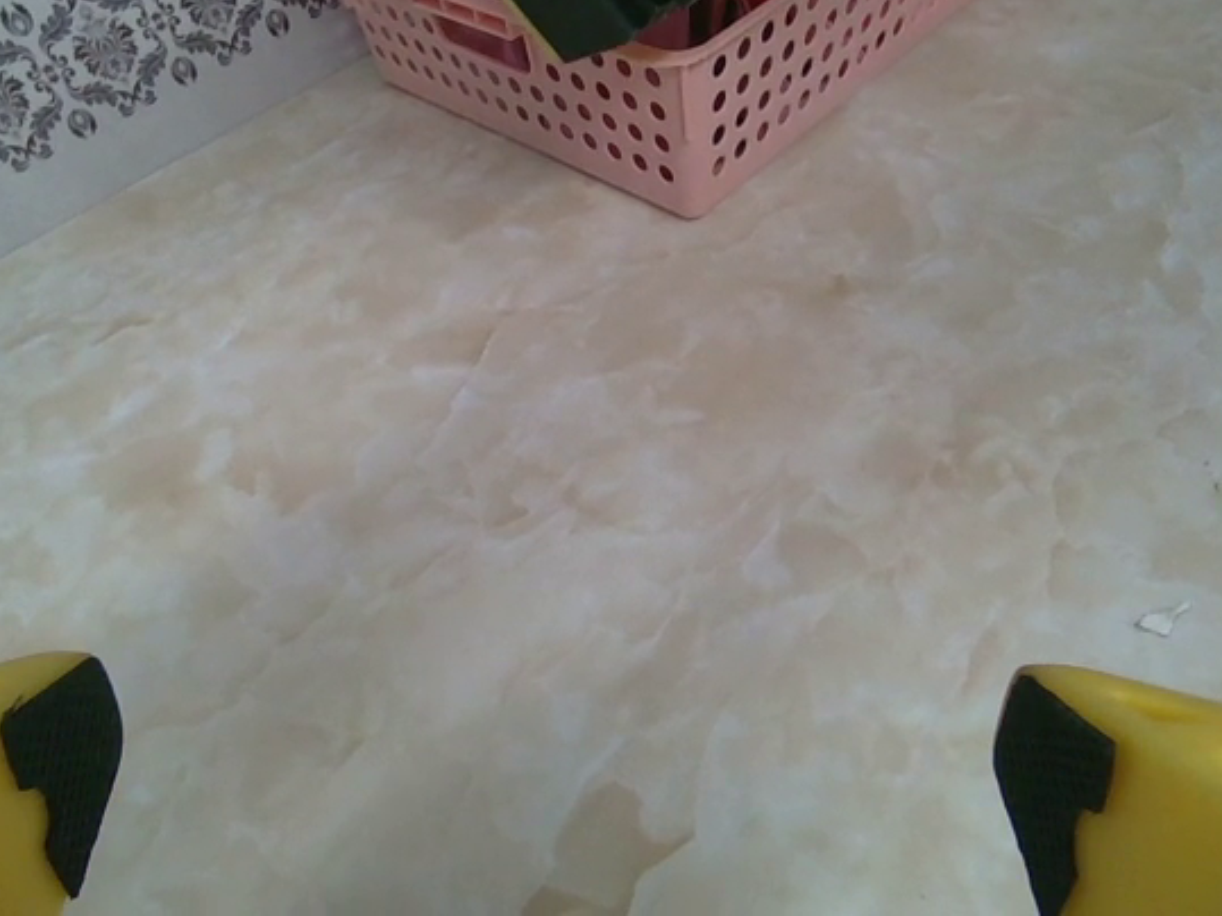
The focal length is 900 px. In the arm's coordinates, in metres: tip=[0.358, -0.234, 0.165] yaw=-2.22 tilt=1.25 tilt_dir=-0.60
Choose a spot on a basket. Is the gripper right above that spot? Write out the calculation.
Basket: pixel (676, 128)
Where the gripper would land: below the picture
Error right in the picture ~ 0.033 m
Error up in the picture ~ 0.267 m
Picture right, in the arm's axes = (cos(yaw), sin(yaw)) = (cos(-2.22), sin(-2.22)) = (-0.605, -0.797)
Picture up, in the arm's axes = (-sin(yaw), cos(yaw)) = (0.797, -0.605)
Move = error right * picture right + error up * picture up = 0.033 * (-0.605, -0.797) + 0.267 * (0.797, -0.605) = (0.193, -0.188) m
Goal = tip + move = (0.358, -0.234) + (0.193, -0.188) = (0.551, -0.422) m
Distance to move = sqrt(0.193**2 + (-0.188)**2) = 0.269 m
Lined up (within 0.02 m)? 0.269 >= 0.02, so no
